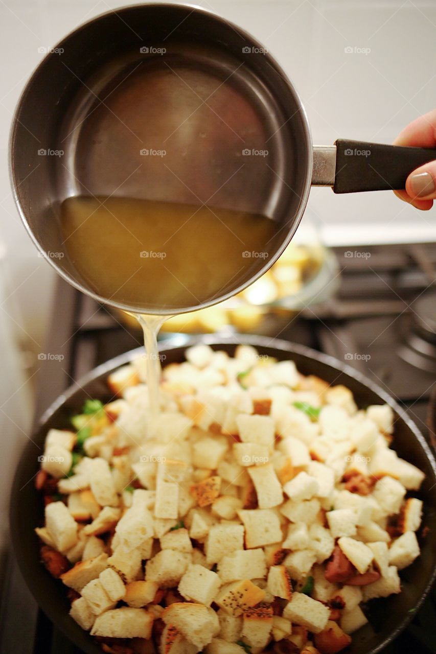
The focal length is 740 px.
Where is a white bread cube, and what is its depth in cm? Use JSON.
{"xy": [123, 623], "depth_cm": 39.9}
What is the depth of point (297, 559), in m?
0.425
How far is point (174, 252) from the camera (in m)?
0.426
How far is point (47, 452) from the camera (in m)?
0.471
